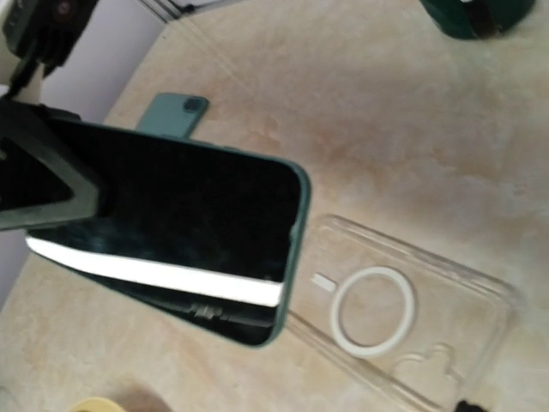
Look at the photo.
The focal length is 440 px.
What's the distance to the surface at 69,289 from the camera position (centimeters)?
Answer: Roughly 52.9 cm
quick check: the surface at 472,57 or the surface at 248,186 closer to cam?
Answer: The surface at 248,186
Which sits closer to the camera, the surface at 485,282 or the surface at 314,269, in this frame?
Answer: The surface at 485,282
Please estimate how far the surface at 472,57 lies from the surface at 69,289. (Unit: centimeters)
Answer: Roughly 51.6 cm
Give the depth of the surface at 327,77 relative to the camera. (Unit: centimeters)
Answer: Roughly 38.6 cm
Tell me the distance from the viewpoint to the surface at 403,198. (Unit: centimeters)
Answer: Roughly 27.6 cm
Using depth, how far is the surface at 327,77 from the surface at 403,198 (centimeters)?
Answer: Roughly 16.0 cm
